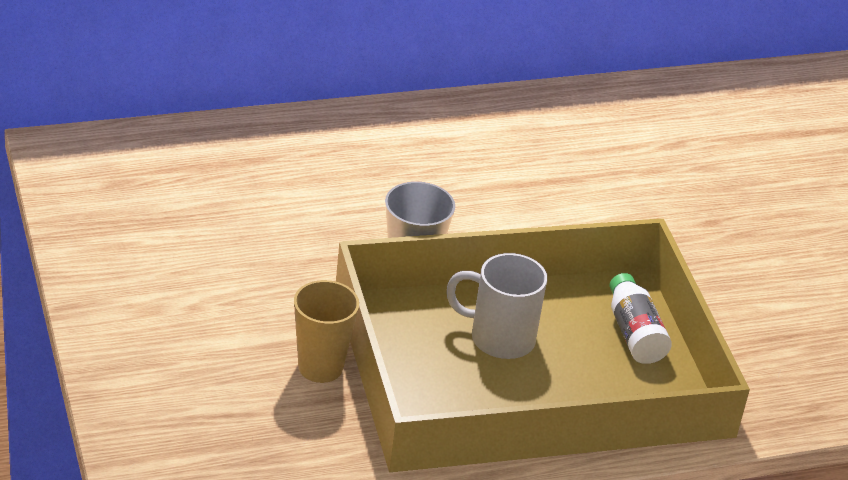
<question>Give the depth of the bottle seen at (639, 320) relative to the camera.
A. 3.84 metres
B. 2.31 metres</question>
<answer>B</answer>
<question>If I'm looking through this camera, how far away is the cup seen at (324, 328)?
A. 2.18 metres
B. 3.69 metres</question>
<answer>A</answer>
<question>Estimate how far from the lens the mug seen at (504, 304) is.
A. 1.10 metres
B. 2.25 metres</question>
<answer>B</answer>
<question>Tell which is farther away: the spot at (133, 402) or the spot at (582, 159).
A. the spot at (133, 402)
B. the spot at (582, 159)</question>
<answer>B</answer>
